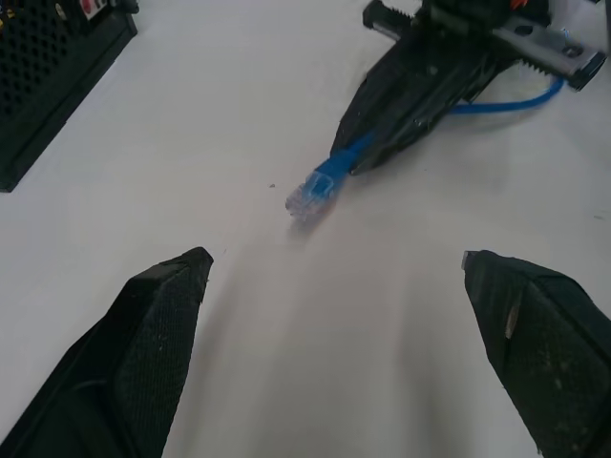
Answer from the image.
Depth check: is pixel (96, 70) in front of pixel (313, 302) from the camera's point of view? Return a boolean. False
how far away is pixel (273, 284) from pixel (313, 302) 1.9 cm.
What distance separates pixel (575, 389) from the camera? 6.2 cm.
What is the distance between the camera and pixel (280, 326)? 15.0 cm.
How far away does pixel (389, 338) sit from the point where this was shot? 14.4 cm.
Give me the direct distance from pixel (389, 338) to pixel (575, 389). 8.5 cm.
Where along the depth axis is pixel (273, 284), counting from the camera? 16.1 cm.
